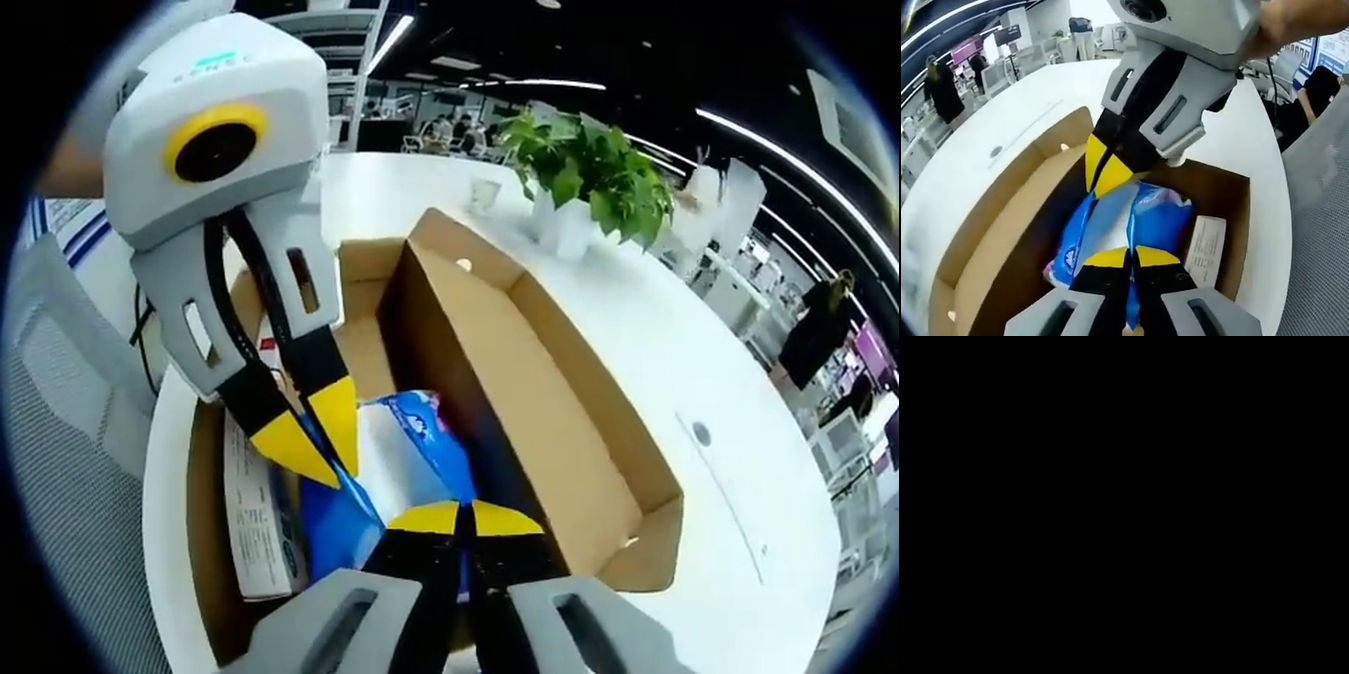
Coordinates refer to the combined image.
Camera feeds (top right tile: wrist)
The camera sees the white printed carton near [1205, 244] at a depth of 12 cm.
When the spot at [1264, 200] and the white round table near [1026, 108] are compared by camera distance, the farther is the white round table near [1026, 108].
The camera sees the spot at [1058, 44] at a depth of 302 cm.
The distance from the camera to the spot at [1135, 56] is 10 cm.
